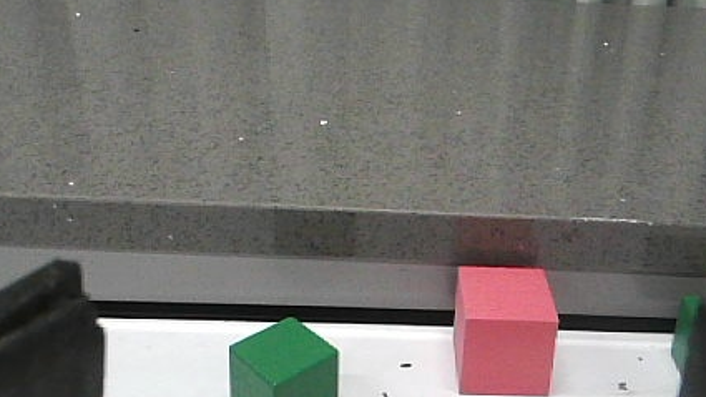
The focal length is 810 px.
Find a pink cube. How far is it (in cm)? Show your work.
Pixel: (504, 306)
Edges: (505, 268), (505, 394)
Size in the image = 394 − 268 = 126 px
Real size ≈ 8.2 cm
Depth = focal length × real size ÷ size in the image = 810 × 8.2 ÷ 126 = 52.7 cm
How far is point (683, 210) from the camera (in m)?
0.581
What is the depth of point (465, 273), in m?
0.554
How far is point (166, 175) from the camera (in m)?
0.590
